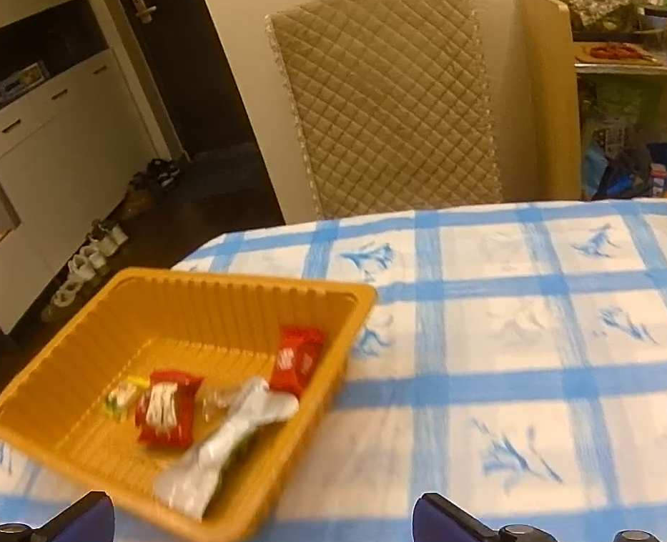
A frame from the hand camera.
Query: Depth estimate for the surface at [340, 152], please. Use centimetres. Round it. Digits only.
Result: 117
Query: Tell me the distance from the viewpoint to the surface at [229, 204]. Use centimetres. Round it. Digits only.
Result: 258
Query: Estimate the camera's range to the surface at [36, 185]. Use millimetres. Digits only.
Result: 2133
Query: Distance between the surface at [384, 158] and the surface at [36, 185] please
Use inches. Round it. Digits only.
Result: 68
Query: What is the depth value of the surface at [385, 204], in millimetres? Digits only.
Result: 1220
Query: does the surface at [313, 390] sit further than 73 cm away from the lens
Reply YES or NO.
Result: NO
